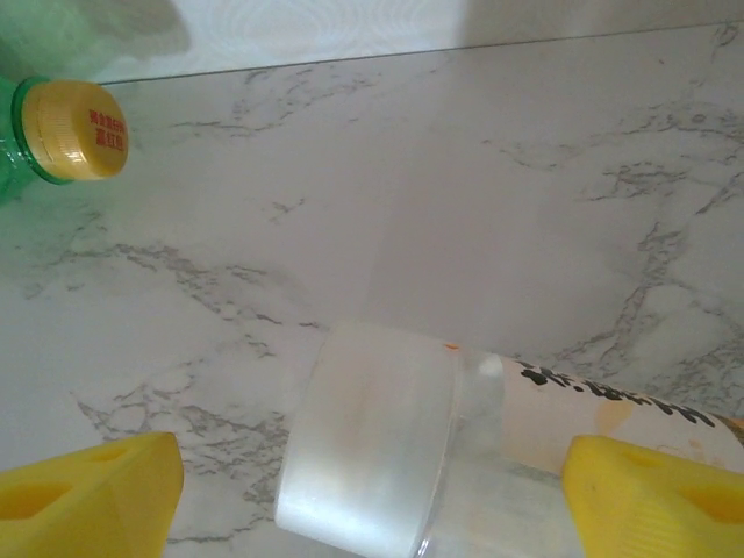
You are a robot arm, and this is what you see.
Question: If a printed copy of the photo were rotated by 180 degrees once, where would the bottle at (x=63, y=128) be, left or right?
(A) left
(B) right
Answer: (B)

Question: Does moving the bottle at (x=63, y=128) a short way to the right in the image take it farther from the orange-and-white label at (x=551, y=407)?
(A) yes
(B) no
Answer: (B)

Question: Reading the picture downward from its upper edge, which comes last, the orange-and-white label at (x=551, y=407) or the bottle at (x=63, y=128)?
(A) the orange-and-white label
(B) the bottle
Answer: (A)

